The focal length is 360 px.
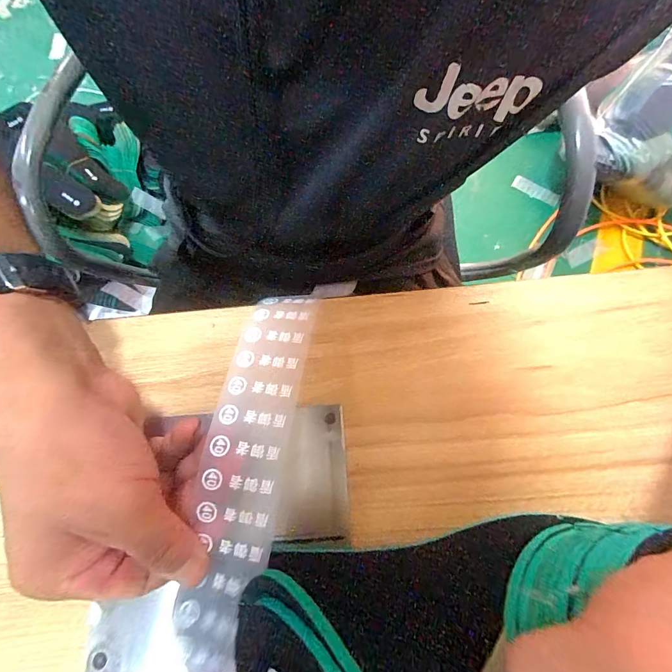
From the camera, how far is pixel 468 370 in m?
0.224

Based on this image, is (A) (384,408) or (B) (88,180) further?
(B) (88,180)

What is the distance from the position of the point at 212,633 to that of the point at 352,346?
0.161 m

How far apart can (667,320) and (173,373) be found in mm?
318

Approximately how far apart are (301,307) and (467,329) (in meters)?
0.107

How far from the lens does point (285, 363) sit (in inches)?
8.27

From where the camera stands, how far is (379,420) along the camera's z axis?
0.224m

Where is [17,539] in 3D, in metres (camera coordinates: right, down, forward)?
(-0.126, 0.080, 0.150)

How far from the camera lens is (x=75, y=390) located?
0.161 m

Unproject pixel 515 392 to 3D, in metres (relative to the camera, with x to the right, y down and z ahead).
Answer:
(0.113, 0.035, 0.224)

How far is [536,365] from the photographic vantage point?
22.6cm

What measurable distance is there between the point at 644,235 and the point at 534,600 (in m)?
1.254

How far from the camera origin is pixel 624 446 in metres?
0.212

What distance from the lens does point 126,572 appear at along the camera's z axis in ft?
0.565

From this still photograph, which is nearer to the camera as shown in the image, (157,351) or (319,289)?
(157,351)

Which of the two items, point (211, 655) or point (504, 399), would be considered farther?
point (504, 399)

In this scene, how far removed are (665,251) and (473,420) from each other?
1.187 m

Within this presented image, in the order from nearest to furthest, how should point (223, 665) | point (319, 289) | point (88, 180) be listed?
point (223, 665) → point (319, 289) → point (88, 180)

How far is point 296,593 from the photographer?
131 mm

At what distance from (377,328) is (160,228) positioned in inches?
39.20

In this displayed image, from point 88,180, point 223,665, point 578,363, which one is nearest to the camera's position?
point 223,665

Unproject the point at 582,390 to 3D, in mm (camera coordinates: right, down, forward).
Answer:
(152, 33, 220)

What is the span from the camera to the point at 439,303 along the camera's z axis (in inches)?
9.17
